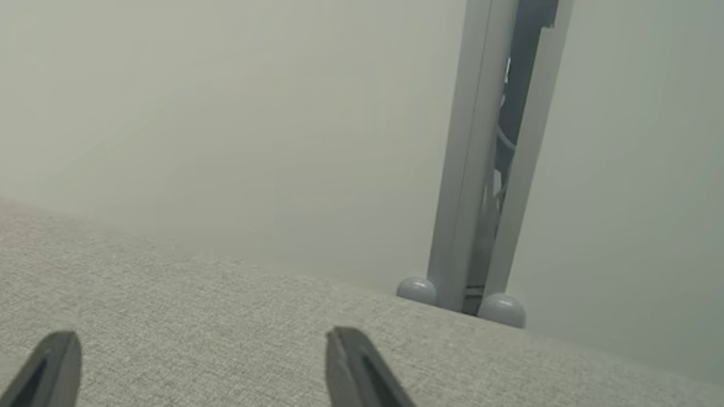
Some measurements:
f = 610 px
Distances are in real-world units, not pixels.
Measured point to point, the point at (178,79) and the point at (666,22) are 41.3 centimeters apart.
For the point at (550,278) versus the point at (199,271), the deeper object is the point at (550,278).
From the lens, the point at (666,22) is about 48.3 centimeters away.
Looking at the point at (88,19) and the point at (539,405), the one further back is the point at (88,19).
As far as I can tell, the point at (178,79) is 63.3 centimeters from the camera.
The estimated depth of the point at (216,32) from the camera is 60.0 centimeters.
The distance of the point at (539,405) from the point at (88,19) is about 62.2 centimeters.
